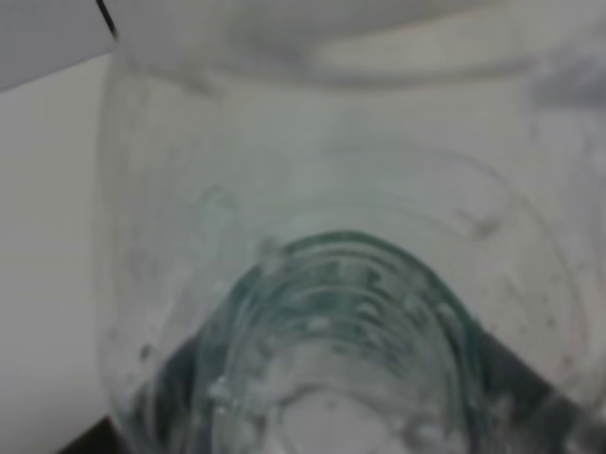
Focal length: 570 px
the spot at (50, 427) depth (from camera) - 8.4 inches
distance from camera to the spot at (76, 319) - 9.2 inches
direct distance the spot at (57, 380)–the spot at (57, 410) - 0.4 inches
